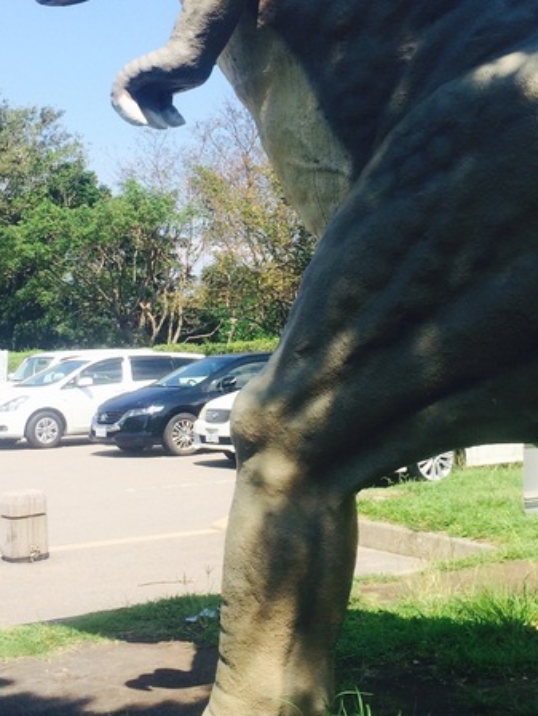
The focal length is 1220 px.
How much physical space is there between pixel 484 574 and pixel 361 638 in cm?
201

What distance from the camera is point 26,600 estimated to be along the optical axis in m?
7.95

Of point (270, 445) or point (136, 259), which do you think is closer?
point (270, 445)

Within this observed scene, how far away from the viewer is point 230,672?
320cm

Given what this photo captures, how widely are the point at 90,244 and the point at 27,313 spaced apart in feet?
27.4

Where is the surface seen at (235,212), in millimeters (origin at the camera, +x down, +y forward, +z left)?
(-3040, 25386, 700)

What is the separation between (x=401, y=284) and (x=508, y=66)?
0.56 meters

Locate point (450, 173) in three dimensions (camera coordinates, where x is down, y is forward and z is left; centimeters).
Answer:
(-42, 275, -41)

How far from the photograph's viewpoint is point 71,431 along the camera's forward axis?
20.2 m

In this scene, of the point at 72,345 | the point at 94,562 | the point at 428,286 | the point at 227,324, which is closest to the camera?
the point at 428,286

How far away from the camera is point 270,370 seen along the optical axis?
10.1ft

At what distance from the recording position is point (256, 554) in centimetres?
308

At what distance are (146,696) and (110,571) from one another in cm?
437

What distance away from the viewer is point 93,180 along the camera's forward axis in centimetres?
4809

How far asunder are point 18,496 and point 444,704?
5.56m

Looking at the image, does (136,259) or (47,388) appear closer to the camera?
(47,388)

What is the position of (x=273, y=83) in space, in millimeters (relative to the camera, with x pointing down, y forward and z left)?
(-756, 3314, -13)

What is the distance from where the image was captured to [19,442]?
20.5 meters

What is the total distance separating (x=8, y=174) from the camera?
151 ft

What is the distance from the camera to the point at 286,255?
80.7ft

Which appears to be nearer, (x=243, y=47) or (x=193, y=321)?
(x=243, y=47)

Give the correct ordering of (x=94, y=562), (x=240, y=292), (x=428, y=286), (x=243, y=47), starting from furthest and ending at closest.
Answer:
(x=240, y=292), (x=94, y=562), (x=243, y=47), (x=428, y=286)

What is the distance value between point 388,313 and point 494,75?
598 mm
